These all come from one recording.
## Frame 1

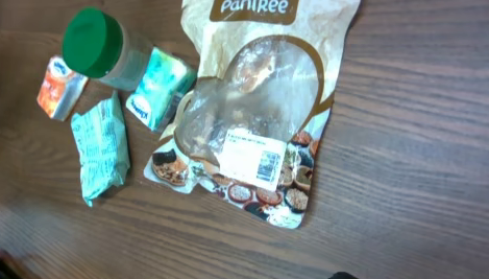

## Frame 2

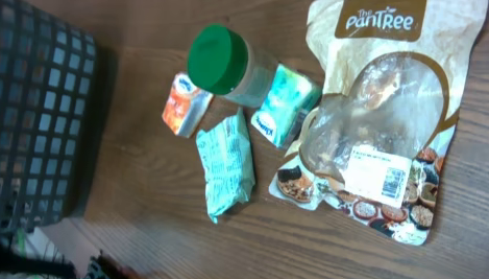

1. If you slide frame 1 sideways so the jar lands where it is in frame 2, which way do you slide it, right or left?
right
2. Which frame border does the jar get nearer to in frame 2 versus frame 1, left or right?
right
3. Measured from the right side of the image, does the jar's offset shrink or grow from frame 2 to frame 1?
grow
